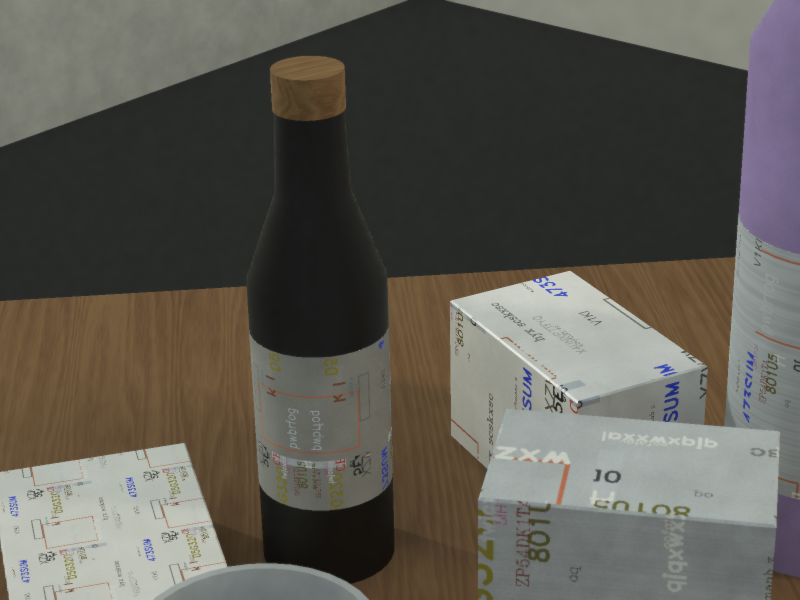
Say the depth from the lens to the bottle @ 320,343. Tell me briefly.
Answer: Roughly 75.7 centimeters.
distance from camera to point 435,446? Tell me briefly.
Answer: Roughly 91.7 centimeters from the viewpoint.
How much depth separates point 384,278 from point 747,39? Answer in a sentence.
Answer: Point 747,39 is farther by 285.4 centimeters.
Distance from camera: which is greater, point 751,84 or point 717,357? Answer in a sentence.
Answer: Point 717,357 is more distant.
